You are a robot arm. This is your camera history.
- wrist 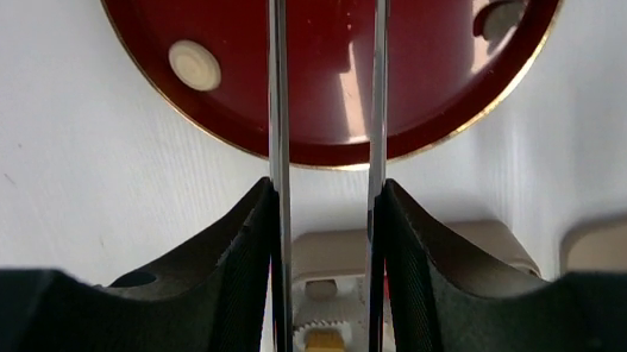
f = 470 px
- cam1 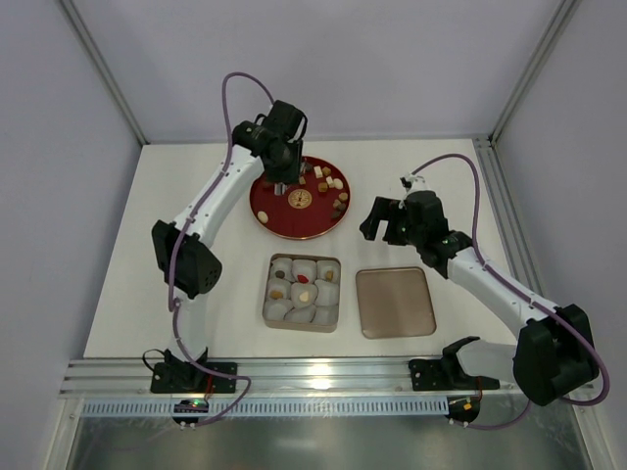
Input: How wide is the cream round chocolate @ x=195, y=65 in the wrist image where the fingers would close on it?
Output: 0.027 m
